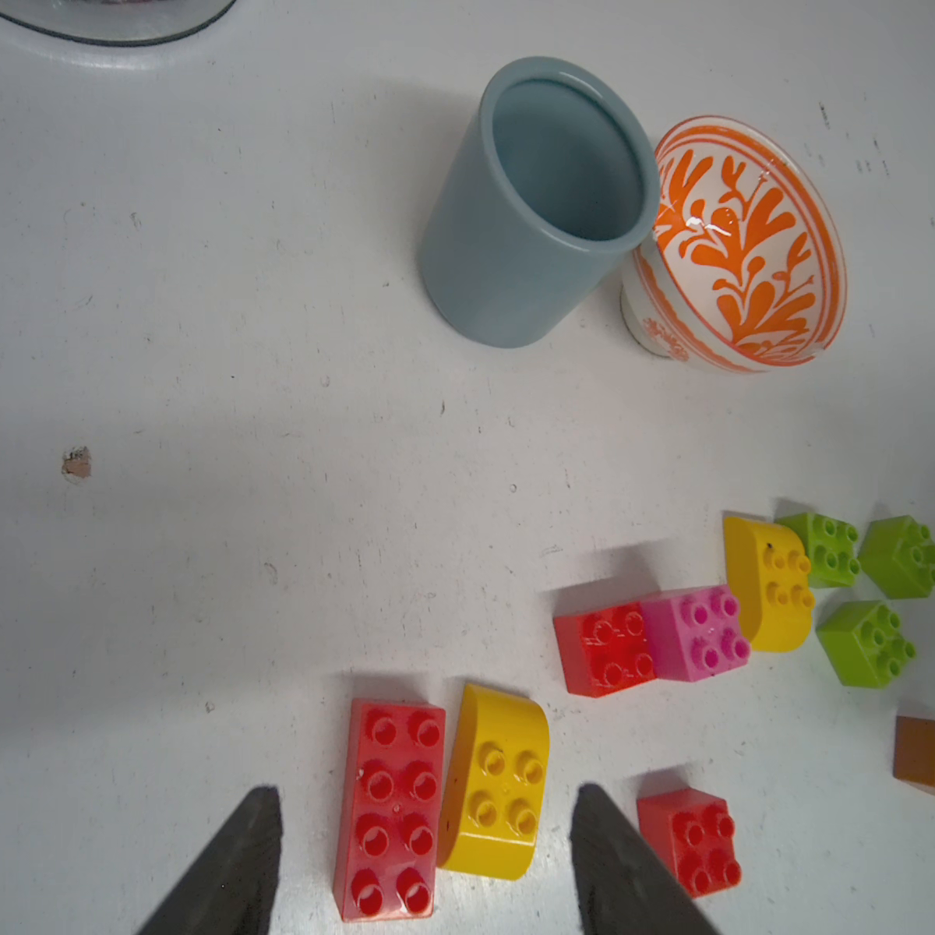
<question>With col = int(2 * x / width), which index would the pink brick @ 694,637 get, column 0 or column 1?</question>
<answer>column 1</answer>
<question>Where would you grab the bowl @ 736,280, its left or right side, to pull it in toward the middle of the image?</question>
<answer>left</answer>
<question>Viewing the camera frame correctly, on which side of the gripper is the pink brick @ 694,637, right or left?</question>
<answer>right</answer>
<question>Relative to the bowl @ 736,280, is the camera's pointing error a leftward one?</question>
<answer>yes</answer>
